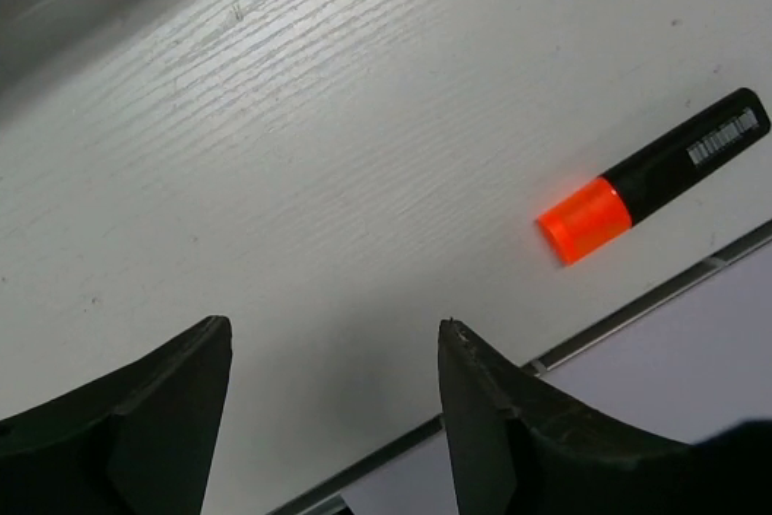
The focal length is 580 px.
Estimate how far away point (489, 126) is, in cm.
25.2
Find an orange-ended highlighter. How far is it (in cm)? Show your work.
Location: (686, 155)
Opposite edges: (550, 245), (760, 105)
Size in pixels = √((760 − 550)² + (245 − 105)²) = 252 px
Real size ≈ 10.6 cm
Distance = focal length × real size ÷ size in pixels = 580 × 10.6 ÷ 252 = 24.4 cm
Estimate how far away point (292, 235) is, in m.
0.26
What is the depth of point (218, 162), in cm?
25.2
